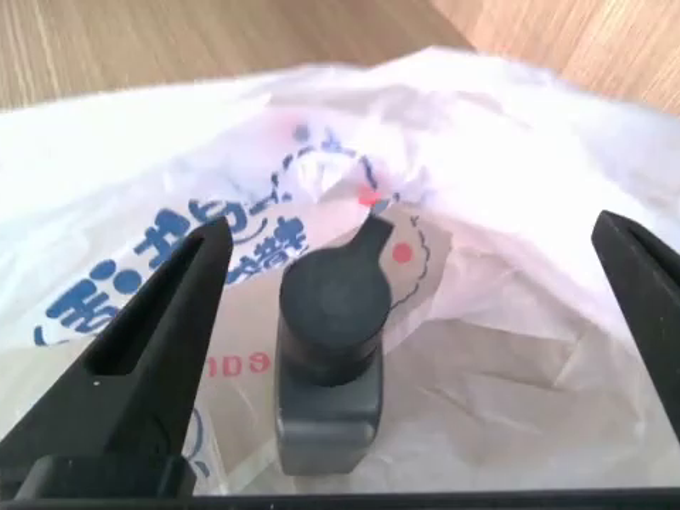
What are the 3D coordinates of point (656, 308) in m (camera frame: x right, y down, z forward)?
(0.068, 0.011, 0.094)

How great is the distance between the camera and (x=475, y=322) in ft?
0.827

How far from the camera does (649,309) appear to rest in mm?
96

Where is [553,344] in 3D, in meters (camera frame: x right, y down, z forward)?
(0.116, 0.049, 0.245)

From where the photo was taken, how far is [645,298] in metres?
0.098

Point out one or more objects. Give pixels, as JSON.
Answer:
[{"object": "dark bottle", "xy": [332, 333]}, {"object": "shopping bag", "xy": [531, 156]}]

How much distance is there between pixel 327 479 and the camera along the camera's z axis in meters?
0.216

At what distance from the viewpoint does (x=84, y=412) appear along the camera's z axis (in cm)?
7.4

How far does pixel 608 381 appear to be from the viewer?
0.744ft

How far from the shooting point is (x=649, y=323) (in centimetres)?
9.7

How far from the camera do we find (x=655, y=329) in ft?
0.311
